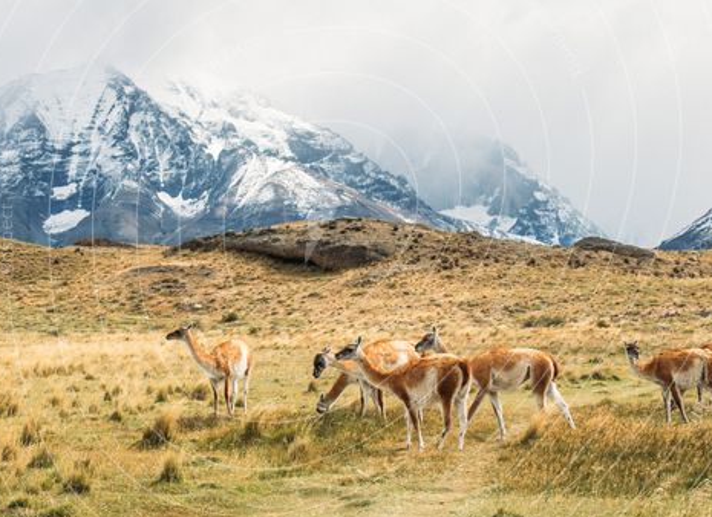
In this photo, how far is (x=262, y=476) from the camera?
13608 millimetres

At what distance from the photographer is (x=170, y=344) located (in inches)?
1550

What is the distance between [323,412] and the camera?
58.4ft

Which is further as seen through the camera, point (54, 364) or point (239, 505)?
point (54, 364)

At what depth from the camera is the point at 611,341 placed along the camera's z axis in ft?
110

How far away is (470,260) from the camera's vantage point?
7284 cm

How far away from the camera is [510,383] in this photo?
15796 mm

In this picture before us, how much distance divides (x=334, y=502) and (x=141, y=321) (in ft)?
157

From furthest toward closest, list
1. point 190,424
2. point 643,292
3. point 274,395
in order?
point 643,292 → point 274,395 → point 190,424

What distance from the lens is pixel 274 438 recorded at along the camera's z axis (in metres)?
16.2

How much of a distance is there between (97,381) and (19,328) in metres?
29.4

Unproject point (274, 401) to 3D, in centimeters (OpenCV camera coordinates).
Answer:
(-205, 360, 2158)

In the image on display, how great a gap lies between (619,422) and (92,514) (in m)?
8.99

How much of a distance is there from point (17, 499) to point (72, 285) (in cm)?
6213

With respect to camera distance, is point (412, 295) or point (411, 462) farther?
point (412, 295)

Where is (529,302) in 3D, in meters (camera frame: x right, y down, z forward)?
(10.39, 2.64, 52.35)

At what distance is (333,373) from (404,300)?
31883 mm

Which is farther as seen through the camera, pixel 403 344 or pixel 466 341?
pixel 466 341

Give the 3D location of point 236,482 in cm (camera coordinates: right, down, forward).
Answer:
(-182, 342, 1305)

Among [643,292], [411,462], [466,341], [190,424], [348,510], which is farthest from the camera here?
[643,292]

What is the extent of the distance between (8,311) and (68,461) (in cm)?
5217

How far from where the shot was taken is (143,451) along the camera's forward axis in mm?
15393

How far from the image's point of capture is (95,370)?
29.2 metres
